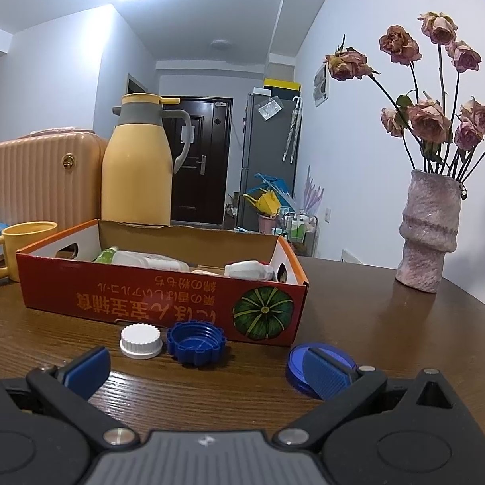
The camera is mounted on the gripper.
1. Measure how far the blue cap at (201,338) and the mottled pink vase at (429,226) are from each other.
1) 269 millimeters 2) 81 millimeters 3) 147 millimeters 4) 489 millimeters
4
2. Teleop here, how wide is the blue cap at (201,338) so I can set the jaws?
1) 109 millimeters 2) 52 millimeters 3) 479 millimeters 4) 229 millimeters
2
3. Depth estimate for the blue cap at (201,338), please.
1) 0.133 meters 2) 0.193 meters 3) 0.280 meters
3
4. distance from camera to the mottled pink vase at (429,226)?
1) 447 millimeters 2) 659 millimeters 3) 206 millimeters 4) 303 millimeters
1
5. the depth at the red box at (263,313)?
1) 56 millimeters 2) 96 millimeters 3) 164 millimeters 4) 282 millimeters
4
